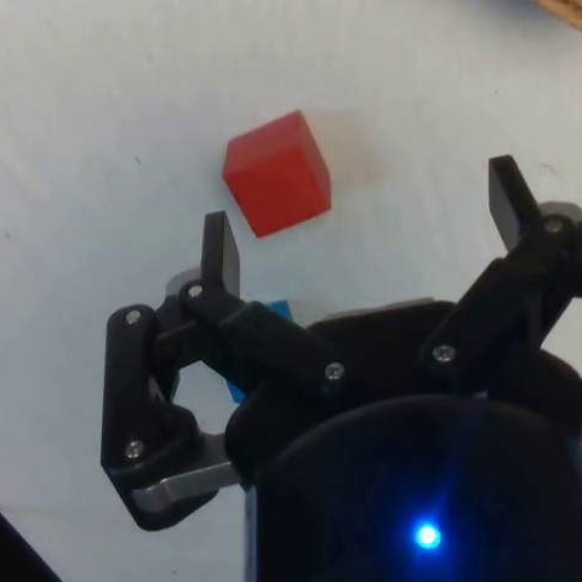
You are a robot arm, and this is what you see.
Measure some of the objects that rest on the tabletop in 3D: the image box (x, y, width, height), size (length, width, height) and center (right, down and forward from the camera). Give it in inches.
red cube: [223, 112, 108, 126], [2.0, 1.9, 2.0], [-0.2, -2.9, 17.6] in

